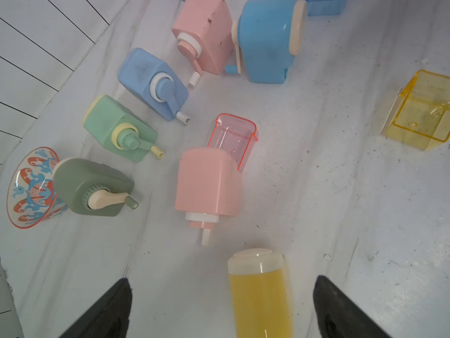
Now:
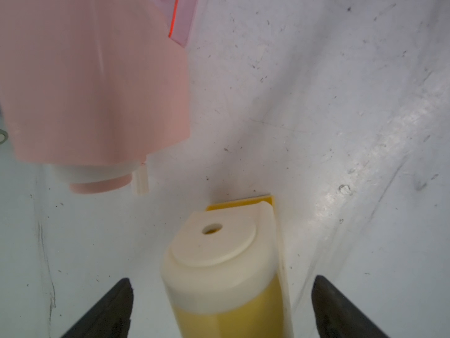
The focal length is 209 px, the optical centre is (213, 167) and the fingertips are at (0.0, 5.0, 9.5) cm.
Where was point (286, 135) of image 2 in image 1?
[291, 220]
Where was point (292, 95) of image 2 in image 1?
[293, 200]
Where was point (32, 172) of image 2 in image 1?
[137, 229]
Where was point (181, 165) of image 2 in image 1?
[231, 233]
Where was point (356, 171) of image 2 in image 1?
[332, 246]
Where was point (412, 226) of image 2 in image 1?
[372, 285]
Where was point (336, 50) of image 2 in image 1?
[313, 182]
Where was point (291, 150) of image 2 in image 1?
[294, 229]
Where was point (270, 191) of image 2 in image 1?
[283, 253]
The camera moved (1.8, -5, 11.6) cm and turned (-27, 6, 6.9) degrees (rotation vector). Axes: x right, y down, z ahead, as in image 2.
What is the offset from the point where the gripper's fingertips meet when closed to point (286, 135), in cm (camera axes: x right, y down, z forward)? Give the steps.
In image 1: (291, 220)
Lens distortion: small, but non-square pixels can throw off triangulation
Estimated depth ≈ 12.7 cm
Right of the camera = (x - centre x) · depth / focal length = (286 - 213) · 12.7 / 209 = 4.4 cm
Down from the camera = (y - centre y) · depth / focal length = (135 - 167) · 12.7 / 209 = -1.9 cm
From the fingertips = (right, down, depth) - fingertips = (4.4, -1.9, 12.7) - (0.0, 5.0, 9.5) = (4.4, -6.9, 3.2) cm
Between the fingers? no
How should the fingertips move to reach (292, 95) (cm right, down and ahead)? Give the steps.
In image 1: (293, 200)
Lens distortion: small
With the camera's turn undone = (293, 200) rotated by (27, -6, -6.9) degrees = (269, 91)
Parallax in x = 269 - 292 = -23 px
Pixels from centre = 269 - 213 = 56 px
Depth = (focal length · move right - pixels from centre · move ahead) / parallax = (209 · 1.8 - 56 · 11.6) / (-23) = (376.2 - 649.6) / (-23) = -273.4 / (-23) = 11.9 cm
Right of the camera ≈ 4.5 cm
Down from the camera ≈ -3.8 cm
From the fingertips = (right, down, depth) - fingertips = (4.5, -3.8, 11.9) - (0.0, 5.0, 9.5) = (4.5, -8.8, 2.4) cm
Between the fingers? no
